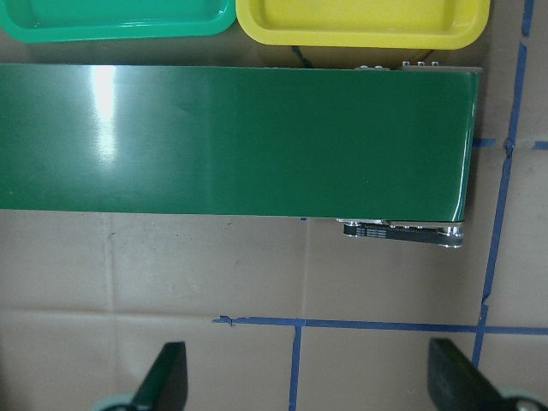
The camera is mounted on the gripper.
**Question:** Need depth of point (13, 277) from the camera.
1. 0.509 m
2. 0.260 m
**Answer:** 1

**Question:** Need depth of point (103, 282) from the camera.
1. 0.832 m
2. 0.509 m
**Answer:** 2

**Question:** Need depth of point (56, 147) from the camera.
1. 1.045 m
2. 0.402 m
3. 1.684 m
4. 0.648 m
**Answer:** 2

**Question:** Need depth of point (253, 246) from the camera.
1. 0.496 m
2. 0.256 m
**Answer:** 1

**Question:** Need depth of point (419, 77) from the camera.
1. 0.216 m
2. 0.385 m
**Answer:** 2

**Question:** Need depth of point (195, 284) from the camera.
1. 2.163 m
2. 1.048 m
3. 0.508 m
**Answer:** 3

